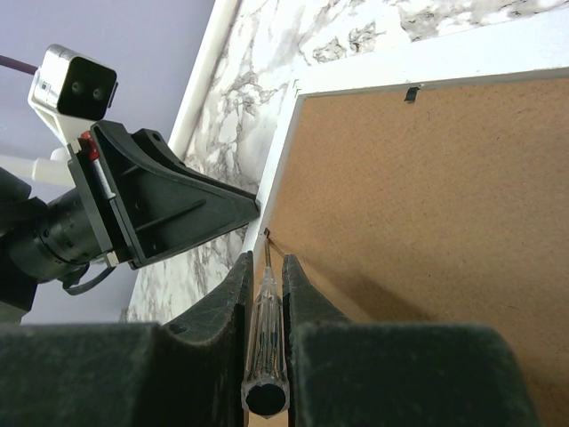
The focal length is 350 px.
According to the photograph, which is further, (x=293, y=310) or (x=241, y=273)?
(x=241, y=273)

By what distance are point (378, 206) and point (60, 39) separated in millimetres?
620

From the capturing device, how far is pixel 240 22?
42.6 cm

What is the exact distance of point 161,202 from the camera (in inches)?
9.12

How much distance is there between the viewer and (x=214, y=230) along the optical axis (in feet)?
0.745

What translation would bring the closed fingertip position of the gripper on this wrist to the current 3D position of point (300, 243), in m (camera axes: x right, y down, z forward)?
(0.013, -0.005, 0.042)

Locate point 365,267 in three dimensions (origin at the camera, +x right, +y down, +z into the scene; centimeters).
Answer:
(3.3, 2.2, 14.7)

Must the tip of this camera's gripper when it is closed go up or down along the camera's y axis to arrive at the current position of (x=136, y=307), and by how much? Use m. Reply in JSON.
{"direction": "down", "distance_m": 0.152}

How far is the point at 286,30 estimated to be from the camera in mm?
307

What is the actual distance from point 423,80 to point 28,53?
2.077 ft

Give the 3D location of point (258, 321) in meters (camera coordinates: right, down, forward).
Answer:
(-0.009, 0.031, 0.103)

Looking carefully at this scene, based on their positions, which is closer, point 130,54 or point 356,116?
point 356,116

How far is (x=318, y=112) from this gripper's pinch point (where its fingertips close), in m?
0.094

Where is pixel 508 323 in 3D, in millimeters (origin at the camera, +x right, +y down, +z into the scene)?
(62, 30, 96)

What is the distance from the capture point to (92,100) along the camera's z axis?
0.832 ft

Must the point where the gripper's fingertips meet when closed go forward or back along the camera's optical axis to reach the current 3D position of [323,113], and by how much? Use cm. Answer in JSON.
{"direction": "forward", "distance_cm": 4.4}

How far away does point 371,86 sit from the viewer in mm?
157

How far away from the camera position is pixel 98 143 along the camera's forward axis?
22.6 centimetres

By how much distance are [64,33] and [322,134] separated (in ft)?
1.839

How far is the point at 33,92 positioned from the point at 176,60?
42.7 centimetres

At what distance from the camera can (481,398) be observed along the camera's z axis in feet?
0.096

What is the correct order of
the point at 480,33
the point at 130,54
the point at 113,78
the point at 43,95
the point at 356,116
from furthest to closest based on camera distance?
1. the point at 130,54
2. the point at 113,78
3. the point at 43,95
4. the point at 356,116
5. the point at 480,33

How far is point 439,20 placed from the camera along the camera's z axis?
0.162m

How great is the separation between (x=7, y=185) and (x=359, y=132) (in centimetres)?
24.2

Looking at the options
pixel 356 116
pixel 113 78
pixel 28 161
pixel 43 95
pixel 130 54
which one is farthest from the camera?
pixel 130 54

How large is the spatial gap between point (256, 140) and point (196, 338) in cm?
26.9

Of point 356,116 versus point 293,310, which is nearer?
point 293,310
